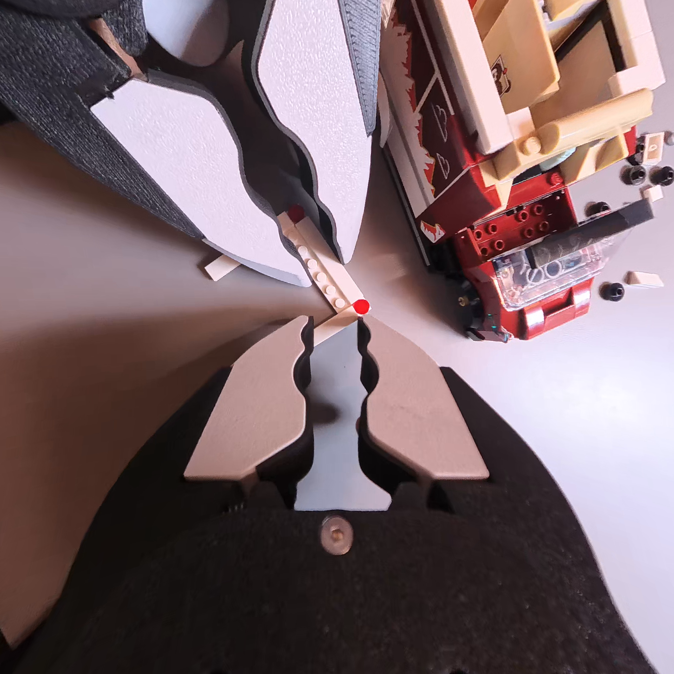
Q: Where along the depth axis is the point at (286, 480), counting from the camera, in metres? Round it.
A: 0.07 m
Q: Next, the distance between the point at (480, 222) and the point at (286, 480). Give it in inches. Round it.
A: 5 in
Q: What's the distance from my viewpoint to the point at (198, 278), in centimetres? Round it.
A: 14 cm
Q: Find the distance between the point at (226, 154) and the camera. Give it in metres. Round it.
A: 0.09 m
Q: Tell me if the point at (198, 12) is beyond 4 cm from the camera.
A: yes
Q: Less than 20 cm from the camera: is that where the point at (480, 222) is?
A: yes
